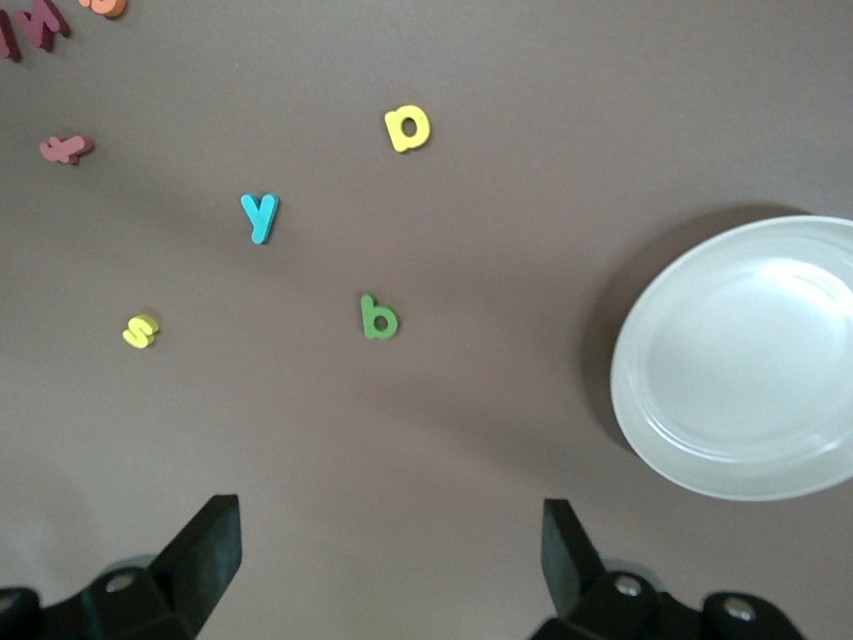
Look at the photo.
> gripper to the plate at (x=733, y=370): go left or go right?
right
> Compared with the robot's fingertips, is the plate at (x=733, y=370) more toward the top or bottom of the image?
top
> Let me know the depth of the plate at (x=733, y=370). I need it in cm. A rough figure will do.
35
